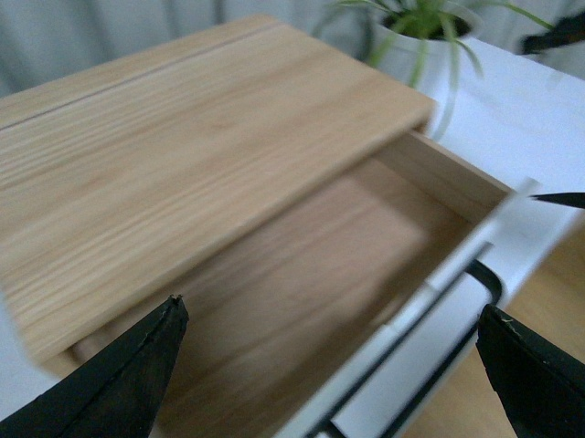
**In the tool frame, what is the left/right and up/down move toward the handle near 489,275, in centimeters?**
It's 14.4 centimeters right and 10.5 centimeters down.

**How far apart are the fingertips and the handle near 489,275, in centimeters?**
My estimate: 23.0 centimeters.

